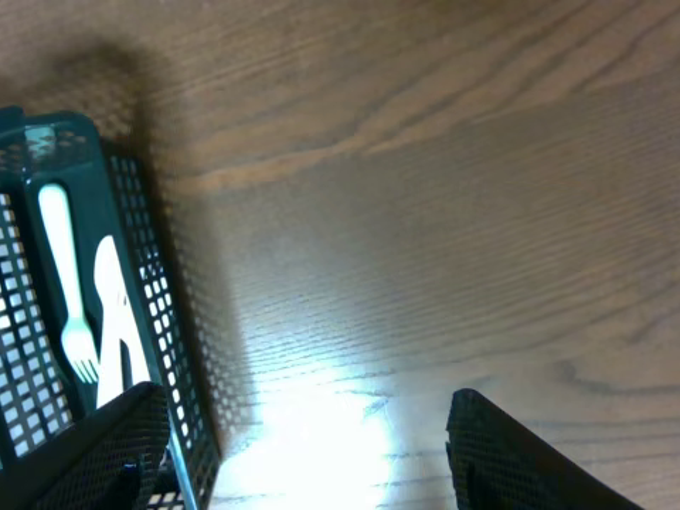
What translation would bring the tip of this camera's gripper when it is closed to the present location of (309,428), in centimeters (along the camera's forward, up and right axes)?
(26.5, -10.2, -1.7)

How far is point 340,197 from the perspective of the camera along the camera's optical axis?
33.5 cm

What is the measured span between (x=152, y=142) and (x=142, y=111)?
2.4cm

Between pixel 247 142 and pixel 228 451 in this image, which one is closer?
pixel 247 142

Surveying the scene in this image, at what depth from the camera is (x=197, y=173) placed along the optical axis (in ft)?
1.102

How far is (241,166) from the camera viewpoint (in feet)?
1.096

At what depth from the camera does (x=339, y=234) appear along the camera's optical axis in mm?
339

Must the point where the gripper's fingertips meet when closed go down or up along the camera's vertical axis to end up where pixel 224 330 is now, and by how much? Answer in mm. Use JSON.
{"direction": "down", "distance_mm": 24}

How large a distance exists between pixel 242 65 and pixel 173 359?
0.699 ft

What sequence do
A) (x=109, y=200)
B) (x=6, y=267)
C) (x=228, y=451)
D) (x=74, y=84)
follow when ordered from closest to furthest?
(x=109, y=200) → (x=6, y=267) → (x=74, y=84) → (x=228, y=451)

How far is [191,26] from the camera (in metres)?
0.322

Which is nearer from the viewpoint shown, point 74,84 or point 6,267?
point 6,267

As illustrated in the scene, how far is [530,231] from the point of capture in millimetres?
334

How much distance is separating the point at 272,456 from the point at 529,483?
0.336 metres

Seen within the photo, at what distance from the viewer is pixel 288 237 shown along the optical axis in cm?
34.0

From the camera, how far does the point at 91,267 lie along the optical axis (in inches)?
13.44

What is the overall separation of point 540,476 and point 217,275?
1.010ft

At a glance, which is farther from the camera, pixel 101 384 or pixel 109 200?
pixel 101 384

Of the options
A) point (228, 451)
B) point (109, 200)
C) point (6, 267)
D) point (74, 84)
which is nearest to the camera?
point (109, 200)

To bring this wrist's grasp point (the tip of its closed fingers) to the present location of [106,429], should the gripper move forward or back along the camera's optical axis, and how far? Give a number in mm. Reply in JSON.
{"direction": "back", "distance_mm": 27}

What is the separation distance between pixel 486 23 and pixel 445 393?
0.263 m

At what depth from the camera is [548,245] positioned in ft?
1.097

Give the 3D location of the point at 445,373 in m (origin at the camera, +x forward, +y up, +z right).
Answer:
(0.350, -0.088, 0.078)

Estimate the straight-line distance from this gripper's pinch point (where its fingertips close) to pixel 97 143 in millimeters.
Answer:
230

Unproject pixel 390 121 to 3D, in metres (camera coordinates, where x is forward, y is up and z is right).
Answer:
(0.326, 0.094, 0.035)

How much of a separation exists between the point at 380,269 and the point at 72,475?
0.291 metres

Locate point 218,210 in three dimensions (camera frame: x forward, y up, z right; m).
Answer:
(0.339, 0.033, -0.091)
